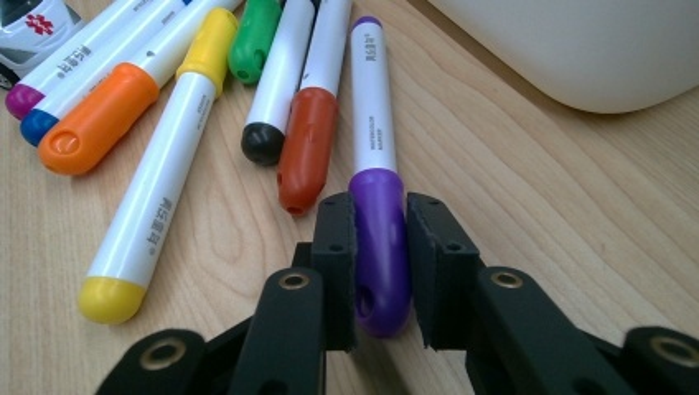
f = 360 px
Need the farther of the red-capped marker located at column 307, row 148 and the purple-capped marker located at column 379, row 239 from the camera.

The red-capped marker.

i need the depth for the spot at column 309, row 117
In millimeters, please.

~120mm.

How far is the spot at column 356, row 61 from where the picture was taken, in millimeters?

~141mm.

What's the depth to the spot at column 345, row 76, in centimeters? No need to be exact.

~16cm.

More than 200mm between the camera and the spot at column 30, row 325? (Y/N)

N.

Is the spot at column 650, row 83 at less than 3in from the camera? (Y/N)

N.

